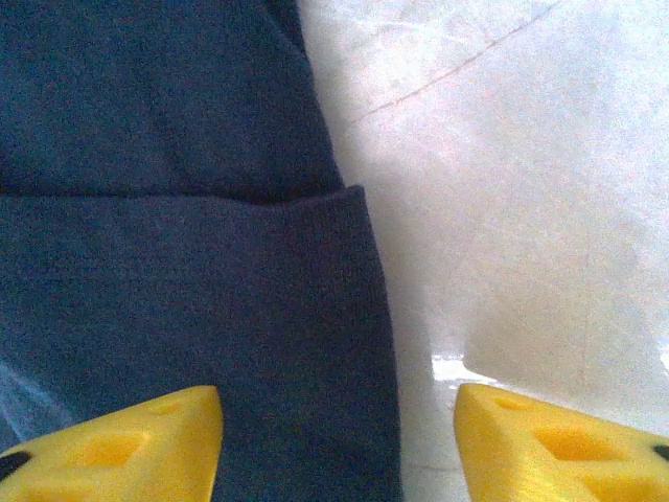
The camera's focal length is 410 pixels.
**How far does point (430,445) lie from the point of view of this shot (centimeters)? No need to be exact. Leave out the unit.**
11

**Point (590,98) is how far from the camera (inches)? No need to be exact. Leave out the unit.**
3

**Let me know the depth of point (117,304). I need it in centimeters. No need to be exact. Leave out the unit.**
11

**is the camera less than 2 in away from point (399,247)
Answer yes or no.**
No

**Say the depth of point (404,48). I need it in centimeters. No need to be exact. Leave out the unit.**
8

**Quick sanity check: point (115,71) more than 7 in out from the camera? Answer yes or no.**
No

